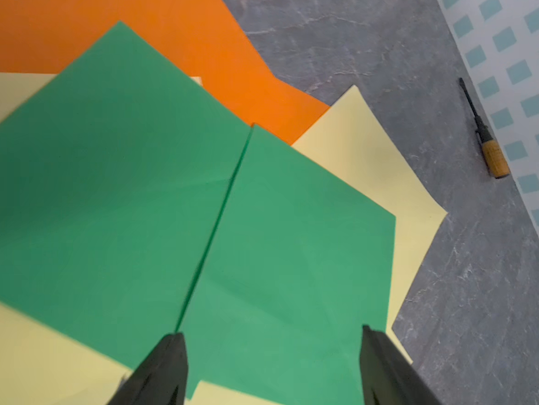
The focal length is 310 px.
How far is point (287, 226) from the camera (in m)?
0.276
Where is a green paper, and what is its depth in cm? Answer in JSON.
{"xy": [293, 284], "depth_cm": 26.4}
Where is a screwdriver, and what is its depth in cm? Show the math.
Location: (492, 154)
Endpoints: (458, 78), (502, 177)
Size in pixels = sqrt((502 - 458)^2 + (177 - 78)^2) = 108 px
Actual size ≈ 16.4 cm
Distance = focal length * actual size / size in pixels = 310 * 16.4 / 108 = 47.1 cm
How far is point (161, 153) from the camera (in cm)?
23.9
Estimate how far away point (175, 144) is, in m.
0.246
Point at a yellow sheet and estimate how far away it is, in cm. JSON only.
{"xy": [348, 142], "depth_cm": 34.2}
